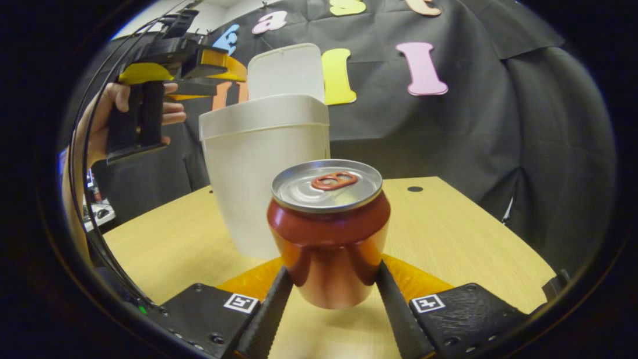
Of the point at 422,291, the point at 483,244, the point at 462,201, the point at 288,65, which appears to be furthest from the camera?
the point at 462,201

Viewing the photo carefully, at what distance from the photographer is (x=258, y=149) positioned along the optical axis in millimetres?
242

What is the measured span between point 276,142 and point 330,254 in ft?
0.639

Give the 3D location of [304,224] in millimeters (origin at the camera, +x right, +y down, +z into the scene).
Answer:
(-6, 22, 78)

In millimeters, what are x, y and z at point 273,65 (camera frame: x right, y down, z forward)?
(-116, -306, 359)

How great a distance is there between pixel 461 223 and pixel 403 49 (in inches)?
29.01

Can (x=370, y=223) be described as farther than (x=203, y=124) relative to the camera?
No

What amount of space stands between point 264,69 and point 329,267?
47.3cm

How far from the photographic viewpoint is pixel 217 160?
260 millimetres

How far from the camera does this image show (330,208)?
74 mm

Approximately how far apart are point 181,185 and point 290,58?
1.108 m

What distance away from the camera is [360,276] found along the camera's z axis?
94 mm

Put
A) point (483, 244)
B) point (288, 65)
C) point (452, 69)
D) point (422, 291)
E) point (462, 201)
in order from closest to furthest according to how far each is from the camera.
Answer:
point (422, 291) → point (483, 244) → point (288, 65) → point (462, 201) → point (452, 69)

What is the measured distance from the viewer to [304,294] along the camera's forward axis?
4.54 inches

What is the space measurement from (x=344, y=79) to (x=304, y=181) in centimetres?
73.3

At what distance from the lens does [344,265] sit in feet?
0.273

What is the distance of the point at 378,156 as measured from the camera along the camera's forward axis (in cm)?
70.1

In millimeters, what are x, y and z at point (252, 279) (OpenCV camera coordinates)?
(-44, 72, 100)

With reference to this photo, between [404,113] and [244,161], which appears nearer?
[244,161]

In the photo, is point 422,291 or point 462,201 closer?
point 422,291

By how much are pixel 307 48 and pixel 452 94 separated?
1.855 feet

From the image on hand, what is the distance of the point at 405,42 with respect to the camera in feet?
1.674

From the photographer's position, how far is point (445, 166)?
0.616 meters
